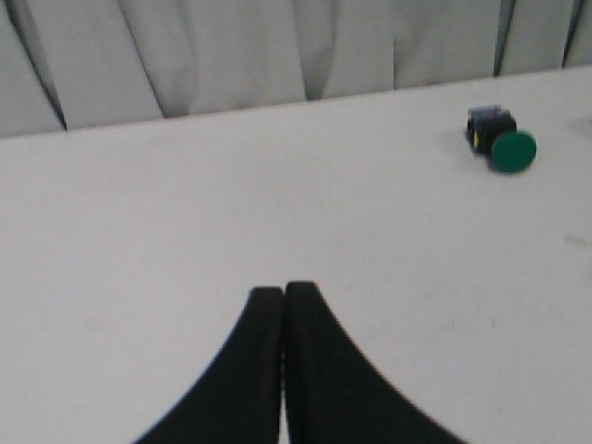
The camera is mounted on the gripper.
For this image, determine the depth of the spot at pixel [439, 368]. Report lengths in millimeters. About 373 millimeters.
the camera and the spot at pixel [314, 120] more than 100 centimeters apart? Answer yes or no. No.
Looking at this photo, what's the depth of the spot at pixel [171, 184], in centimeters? About 60.2 centimeters.
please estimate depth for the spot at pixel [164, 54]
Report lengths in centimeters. About 64.1 centimeters.
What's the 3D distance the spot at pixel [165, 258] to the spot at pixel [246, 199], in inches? About 4.4 inches.
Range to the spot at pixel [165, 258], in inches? About 19.5 inches.
